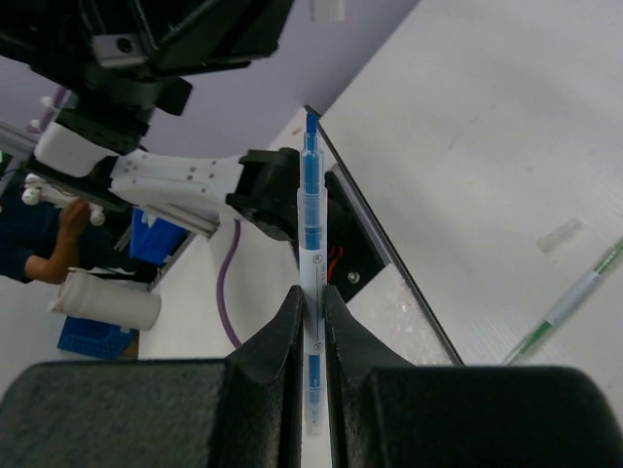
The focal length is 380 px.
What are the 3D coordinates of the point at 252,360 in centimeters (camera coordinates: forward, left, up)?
(7.7, 1.3, -2.4)

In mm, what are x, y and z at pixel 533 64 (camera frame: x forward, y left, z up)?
(377, -214, 174)

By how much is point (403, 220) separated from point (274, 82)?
36.2cm

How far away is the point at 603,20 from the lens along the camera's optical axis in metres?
0.341

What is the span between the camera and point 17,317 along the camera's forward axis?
2154 mm

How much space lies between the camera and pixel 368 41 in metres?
0.630

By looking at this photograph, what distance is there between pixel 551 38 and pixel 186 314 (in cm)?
68.6

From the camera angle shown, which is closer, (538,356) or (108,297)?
(538,356)

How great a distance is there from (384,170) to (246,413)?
45.9cm

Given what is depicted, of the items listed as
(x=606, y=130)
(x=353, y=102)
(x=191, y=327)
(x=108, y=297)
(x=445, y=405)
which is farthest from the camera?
(x=108, y=297)

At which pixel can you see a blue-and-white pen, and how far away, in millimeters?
[311, 224], 128 millimeters

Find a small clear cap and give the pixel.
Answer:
[561, 235]

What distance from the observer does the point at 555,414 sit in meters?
0.031

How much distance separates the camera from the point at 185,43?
0.137 meters

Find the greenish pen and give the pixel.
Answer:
[575,301]

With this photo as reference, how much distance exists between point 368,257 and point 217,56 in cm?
30.7

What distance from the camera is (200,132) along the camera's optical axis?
66.1 centimetres

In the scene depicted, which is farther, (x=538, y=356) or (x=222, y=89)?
(x=222, y=89)

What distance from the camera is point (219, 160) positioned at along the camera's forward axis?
0.421 metres

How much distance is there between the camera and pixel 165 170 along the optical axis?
43.8 centimetres
